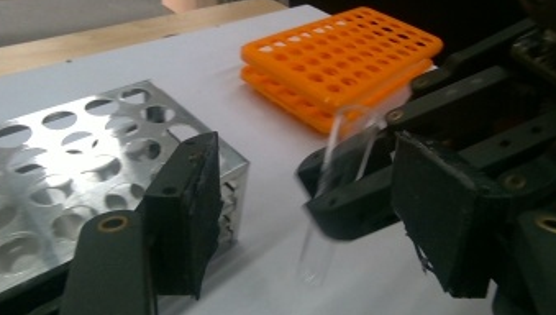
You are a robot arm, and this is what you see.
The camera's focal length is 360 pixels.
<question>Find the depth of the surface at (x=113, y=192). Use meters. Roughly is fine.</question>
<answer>0.16</answer>
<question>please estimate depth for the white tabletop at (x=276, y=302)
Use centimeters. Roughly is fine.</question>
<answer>21</answer>
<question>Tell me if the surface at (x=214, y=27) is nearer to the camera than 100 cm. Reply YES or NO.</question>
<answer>YES</answer>
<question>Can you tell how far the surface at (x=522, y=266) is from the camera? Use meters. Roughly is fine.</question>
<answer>0.06</answer>
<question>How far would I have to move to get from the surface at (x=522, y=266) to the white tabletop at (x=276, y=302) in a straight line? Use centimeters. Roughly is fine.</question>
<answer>17</answer>
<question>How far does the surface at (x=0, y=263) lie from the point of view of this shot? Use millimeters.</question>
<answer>132</answer>
